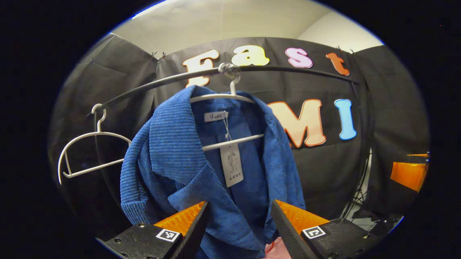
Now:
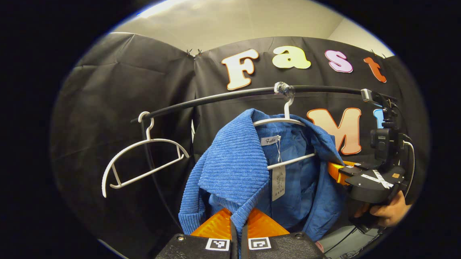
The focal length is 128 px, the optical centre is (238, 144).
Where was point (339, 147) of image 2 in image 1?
[302, 138]
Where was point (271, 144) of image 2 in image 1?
[217, 120]
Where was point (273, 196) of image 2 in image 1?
[227, 180]
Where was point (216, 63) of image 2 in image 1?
[177, 65]
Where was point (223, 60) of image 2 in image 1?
[184, 62]
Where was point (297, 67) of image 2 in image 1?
[255, 64]
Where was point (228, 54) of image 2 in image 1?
[190, 56]
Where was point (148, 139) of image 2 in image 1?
[98, 132]
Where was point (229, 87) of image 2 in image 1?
[187, 87]
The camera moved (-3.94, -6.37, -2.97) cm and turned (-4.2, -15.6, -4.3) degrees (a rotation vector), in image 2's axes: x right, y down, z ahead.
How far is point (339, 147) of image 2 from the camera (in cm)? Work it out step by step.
Same point in image 1: (302, 138)
Lens distortion: too large to triangulate
Depth by eye ≈ 54.4 cm
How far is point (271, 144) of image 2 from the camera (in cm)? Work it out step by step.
Same point in image 1: (217, 120)
Lens distortion: too large to triangulate
Depth by eye ≈ 24.4 cm
